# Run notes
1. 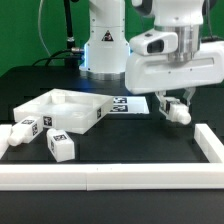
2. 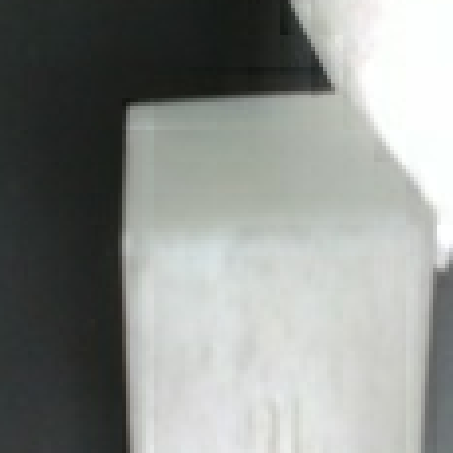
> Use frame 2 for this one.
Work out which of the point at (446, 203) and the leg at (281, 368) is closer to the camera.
The leg at (281, 368)
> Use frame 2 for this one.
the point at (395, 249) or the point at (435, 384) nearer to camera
The point at (395, 249)
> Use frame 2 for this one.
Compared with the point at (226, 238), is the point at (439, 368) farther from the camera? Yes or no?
Yes
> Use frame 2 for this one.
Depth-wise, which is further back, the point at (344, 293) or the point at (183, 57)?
The point at (183, 57)
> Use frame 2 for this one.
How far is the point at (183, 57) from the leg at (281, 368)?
5.5 cm
